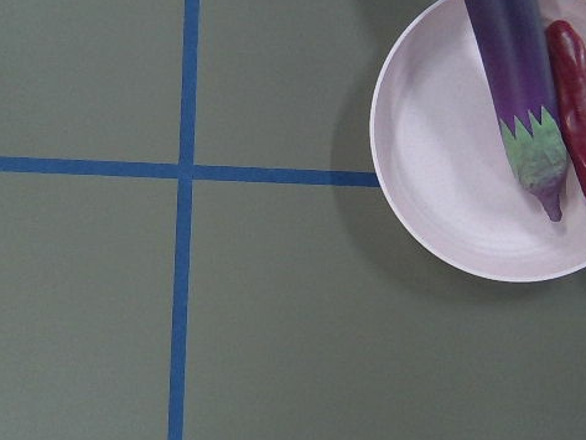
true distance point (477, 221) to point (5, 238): 32.3 cm
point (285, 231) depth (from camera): 39.9 cm
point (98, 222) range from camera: 39.4 cm
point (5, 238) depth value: 39.2 cm
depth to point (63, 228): 39.3 cm
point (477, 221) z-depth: 39.7 cm
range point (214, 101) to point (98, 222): 11.5 cm
